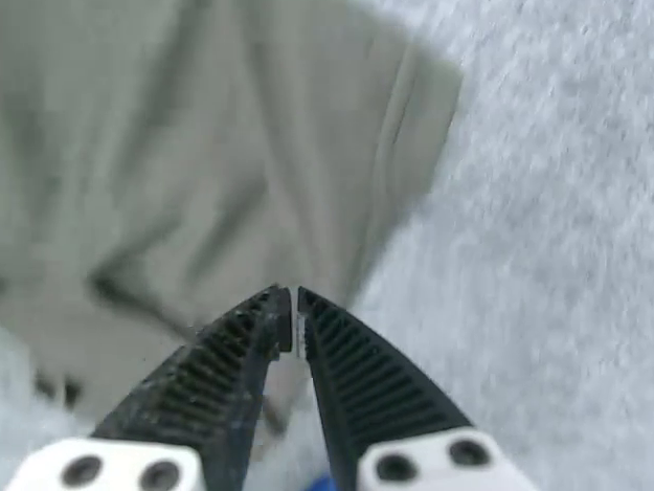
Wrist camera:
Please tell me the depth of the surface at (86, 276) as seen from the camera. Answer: 19.8 centimeters
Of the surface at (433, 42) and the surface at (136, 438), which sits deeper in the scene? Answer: the surface at (433, 42)
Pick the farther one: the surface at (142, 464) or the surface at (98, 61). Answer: the surface at (98, 61)
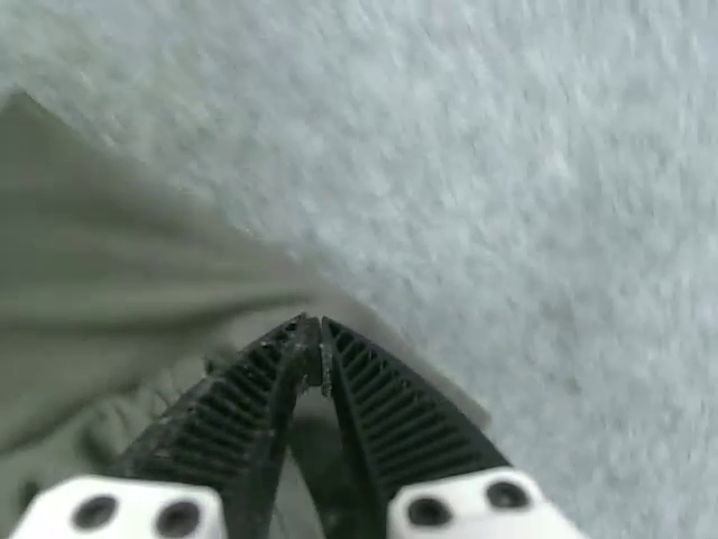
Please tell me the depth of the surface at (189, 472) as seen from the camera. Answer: 8.1 centimeters
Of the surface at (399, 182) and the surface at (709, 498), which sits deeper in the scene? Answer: the surface at (709, 498)
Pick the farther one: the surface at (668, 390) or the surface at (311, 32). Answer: the surface at (668, 390)
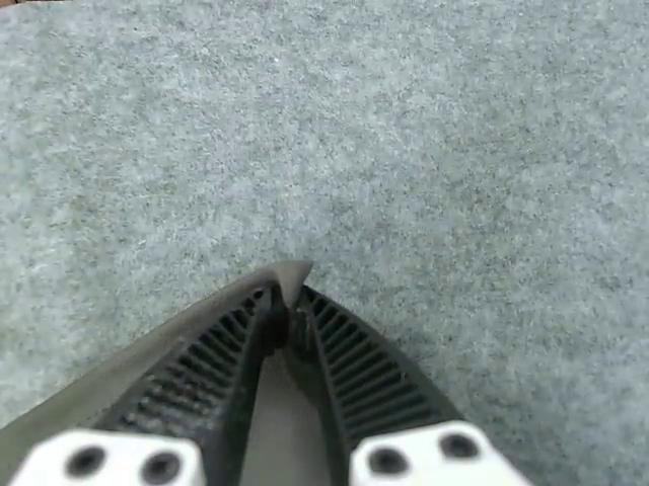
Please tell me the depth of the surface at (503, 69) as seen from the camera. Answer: 20.9 centimeters
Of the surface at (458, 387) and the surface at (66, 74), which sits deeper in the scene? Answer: the surface at (66, 74)
